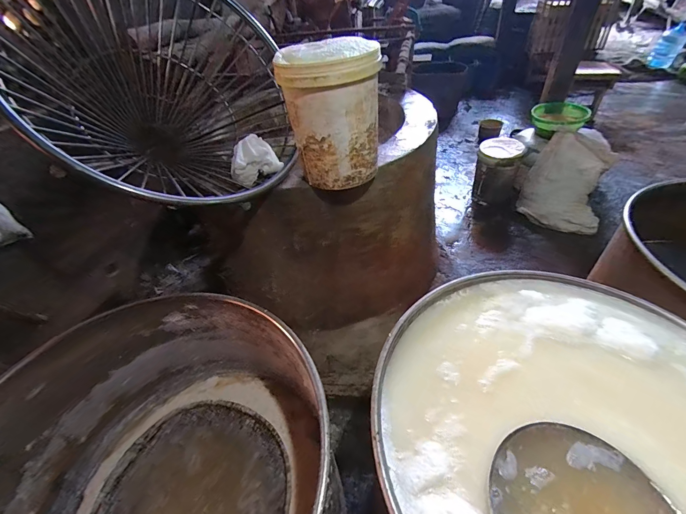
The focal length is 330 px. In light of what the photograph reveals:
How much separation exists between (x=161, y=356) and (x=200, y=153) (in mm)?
825

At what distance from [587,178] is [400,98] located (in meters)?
1.380

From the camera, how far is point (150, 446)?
1.012 meters

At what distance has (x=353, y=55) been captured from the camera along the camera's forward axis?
84.9cm

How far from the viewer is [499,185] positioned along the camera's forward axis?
2.321 metres

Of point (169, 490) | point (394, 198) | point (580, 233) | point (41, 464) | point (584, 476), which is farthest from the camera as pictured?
point (580, 233)

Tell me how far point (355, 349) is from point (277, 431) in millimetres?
530

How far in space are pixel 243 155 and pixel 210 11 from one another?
66.9cm

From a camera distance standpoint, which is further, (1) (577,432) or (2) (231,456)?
(2) (231,456)

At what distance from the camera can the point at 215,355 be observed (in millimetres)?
1101

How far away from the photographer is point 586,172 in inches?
81.44

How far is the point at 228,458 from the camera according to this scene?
3.195 ft

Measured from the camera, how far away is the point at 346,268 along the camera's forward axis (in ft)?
4.593

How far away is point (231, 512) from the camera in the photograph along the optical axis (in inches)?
34.99

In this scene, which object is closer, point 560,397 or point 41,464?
point 560,397

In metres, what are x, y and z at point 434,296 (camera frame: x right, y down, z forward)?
(0.239, 0.102, 0.846)

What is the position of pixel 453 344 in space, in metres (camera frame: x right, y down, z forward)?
(0.259, 0.206, 0.762)

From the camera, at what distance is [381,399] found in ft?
2.198

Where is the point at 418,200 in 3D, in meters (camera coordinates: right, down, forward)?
(0.328, -0.245, 1.418)

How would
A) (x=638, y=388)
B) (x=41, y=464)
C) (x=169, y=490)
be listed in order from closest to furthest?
(x=638, y=388), (x=41, y=464), (x=169, y=490)

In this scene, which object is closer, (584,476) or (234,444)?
(584,476)

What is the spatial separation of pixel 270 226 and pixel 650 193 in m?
1.391

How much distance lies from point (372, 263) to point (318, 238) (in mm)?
276
